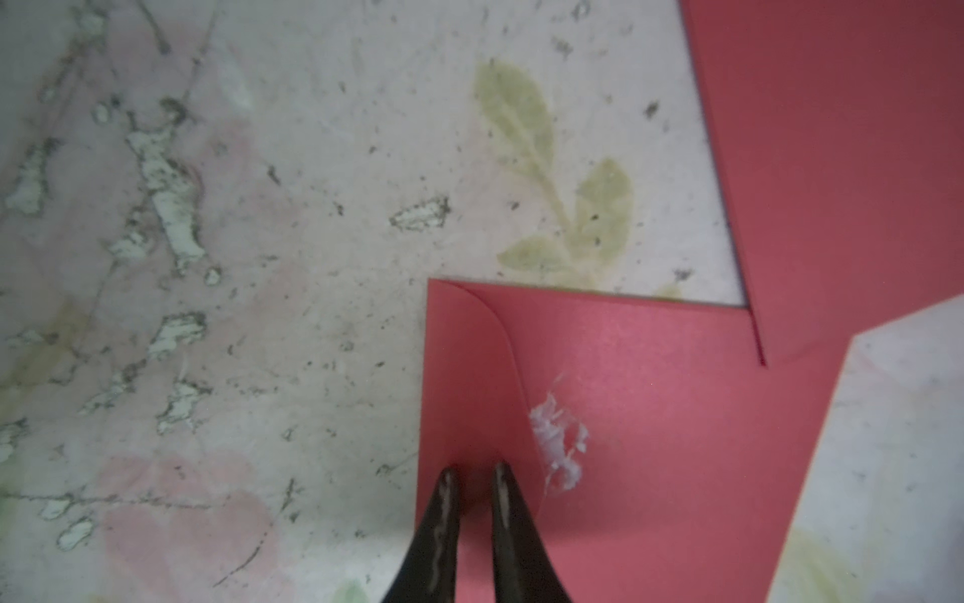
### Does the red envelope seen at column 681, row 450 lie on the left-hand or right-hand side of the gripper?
right

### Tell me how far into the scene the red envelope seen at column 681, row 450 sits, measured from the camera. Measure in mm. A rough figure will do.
93 millimeters

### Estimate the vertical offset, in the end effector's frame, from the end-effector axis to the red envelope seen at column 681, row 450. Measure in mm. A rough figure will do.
up 10 millimeters

